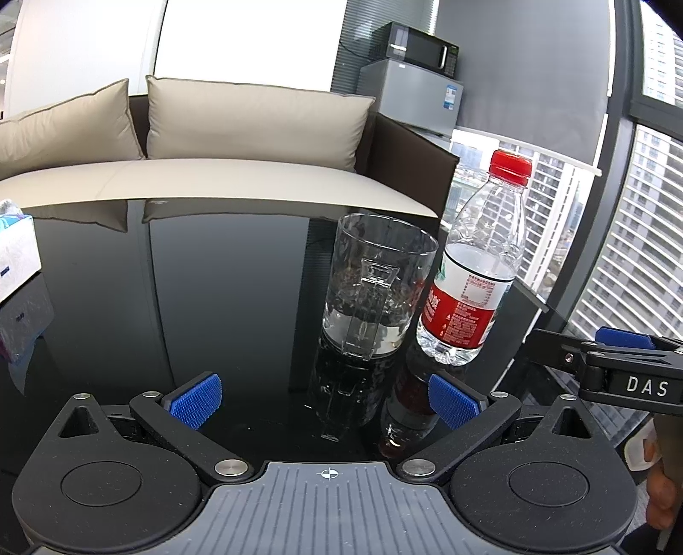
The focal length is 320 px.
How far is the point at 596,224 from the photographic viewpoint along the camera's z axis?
3.038 feet

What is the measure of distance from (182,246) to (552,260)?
4.762 ft

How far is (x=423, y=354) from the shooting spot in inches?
11.51

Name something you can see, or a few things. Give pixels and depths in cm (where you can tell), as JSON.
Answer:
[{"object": "clear plastic water bottle", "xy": [474, 281]}, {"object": "beige sofa", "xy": [214, 170], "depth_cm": 96.2}, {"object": "red cap", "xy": [511, 167], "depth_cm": 19.9}, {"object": "tissue box", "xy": [17, 255]}, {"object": "black glass table", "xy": [171, 298]}, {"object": "clear glass mug", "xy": [378, 285]}]

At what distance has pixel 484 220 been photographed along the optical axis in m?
0.221

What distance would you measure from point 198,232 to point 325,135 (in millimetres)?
1074

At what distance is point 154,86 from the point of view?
999 millimetres

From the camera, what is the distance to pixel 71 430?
6.7 cm

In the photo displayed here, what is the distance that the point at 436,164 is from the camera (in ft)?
3.305

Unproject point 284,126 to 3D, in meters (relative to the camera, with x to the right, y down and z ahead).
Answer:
(-0.193, -0.758, 1.233)

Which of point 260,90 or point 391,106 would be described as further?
point 391,106

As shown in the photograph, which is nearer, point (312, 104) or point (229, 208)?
point (229, 208)

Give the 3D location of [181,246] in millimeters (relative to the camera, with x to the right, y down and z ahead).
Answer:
(-207, -76, 409)

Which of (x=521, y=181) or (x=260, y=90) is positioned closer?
(x=521, y=181)

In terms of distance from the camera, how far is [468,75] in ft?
4.738

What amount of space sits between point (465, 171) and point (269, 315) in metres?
1.815

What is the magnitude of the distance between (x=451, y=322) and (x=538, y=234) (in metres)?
1.376

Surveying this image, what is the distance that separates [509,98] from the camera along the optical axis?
3.928 ft
